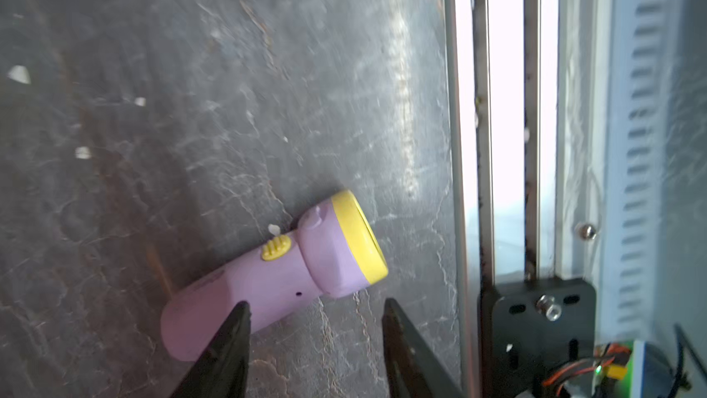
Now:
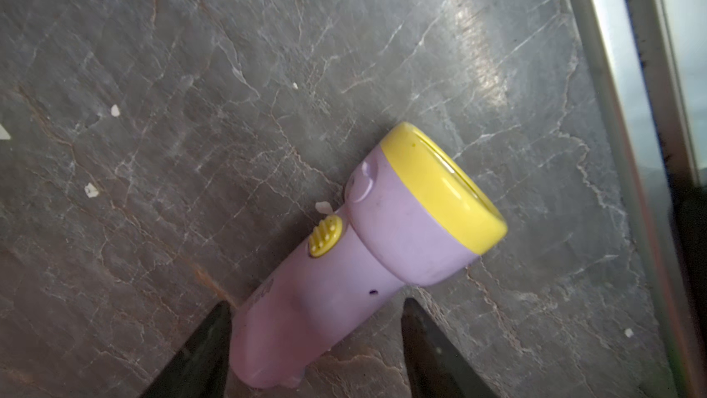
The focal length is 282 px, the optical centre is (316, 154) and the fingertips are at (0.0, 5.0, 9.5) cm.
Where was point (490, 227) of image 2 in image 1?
[379, 267]
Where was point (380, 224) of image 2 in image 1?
[319, 248]
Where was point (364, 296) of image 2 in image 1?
[292, 296]
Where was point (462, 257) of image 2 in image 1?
[360, 282]
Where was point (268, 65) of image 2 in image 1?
[272, 119]
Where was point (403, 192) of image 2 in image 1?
[339, 232]
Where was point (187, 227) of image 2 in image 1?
[157, 211]
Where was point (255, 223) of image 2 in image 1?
[216, 225]
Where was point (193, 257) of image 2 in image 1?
[150, 237]
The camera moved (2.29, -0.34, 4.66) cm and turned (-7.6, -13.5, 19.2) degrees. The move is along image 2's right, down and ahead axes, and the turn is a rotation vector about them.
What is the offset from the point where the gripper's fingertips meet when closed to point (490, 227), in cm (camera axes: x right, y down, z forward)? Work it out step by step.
In image 1: (379, 267)
Lens distortion: small, but non-square pixels can throw off triangulation
Depth by eye ≈ 7.7 cm
Right of the camera = (x - centre x) · depth / focal length = (490 - 316) · 7.7 / 282 = 4.8 cm
Down from the camera = (y - centre y) · depth / focal length = (227 - 154) · 7.7 / 282 = 2.0 cm
From the fingertips = (right, down, depth) - fingertips = (4.8, 2.0, 7.7) - (0.0, 5.0, 9.5) = (4.8, -3.0, -1.8) cm
Would the fingertips close on that exact spot? no
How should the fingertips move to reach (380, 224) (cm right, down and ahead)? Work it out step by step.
In image 1: (319, 248)
Lens distortion: small, but non-square pixels can throw off triangulation
Depth by eye ≈ 8.3 cm
Right of the camera ≈ 1.9 cm
Down from the camera ≈ 1.9 cm
From the fingertips = (right, down, depth) - fingertips = (1.9, 1.9, 8.3) - (0.0, 5.0, 9.5) = (1.9, -3.1, -1.2) cm
Would the fingertips close on that exact spot? no
